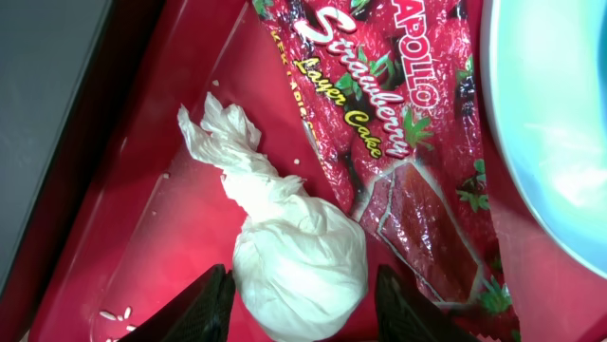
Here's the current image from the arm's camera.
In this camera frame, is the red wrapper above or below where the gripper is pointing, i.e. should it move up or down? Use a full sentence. Aiming the end effector at the red wrapper requires, in the camera image, a move up.
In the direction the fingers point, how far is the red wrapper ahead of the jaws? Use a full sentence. In the pointing direction, the distance still to close between the jaws and the red wrapper is 2.5 cm.
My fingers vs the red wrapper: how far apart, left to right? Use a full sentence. To be in line with the red wrapper, the fingertips should slide 2.2 cm to the right.
